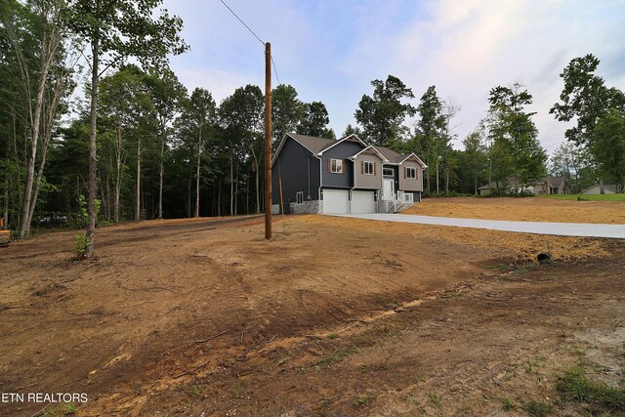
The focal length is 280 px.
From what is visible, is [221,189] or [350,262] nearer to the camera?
[350,262]

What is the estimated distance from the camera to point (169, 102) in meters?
31.9

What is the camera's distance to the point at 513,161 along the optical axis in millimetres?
37469

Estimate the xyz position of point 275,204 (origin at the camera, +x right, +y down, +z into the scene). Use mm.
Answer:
(-4244, -453, 32531)

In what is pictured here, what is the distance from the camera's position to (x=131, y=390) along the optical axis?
317 centimetres

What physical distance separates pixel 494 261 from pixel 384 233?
5324 millimetres

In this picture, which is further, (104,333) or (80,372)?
(104,333)

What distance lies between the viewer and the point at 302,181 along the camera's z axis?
28.3 meters

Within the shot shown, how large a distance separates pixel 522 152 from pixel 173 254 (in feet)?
141

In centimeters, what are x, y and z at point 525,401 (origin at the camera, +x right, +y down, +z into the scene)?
(183, 166, 241)

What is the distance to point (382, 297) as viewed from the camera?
590cm

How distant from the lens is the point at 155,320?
464 centimetres

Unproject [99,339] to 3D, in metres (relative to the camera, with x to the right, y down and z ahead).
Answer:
(-3.16, 1.94, 4.15)

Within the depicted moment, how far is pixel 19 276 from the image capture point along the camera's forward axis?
6.79 meters

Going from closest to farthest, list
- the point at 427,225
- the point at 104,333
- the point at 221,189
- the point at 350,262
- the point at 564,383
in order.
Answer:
the point at 564,383
the point at 104,333
the point at 350,262
the point at 427,225
the point at 221,189

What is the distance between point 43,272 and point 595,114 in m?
59.0

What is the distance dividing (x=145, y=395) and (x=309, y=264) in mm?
5149

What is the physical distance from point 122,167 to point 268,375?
32087mm

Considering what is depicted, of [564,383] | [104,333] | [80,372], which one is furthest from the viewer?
[104,333]

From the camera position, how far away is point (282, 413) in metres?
2.61

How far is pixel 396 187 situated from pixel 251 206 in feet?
90.0

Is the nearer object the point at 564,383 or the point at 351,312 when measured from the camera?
the point at 564,383

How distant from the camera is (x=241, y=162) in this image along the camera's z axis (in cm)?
4300
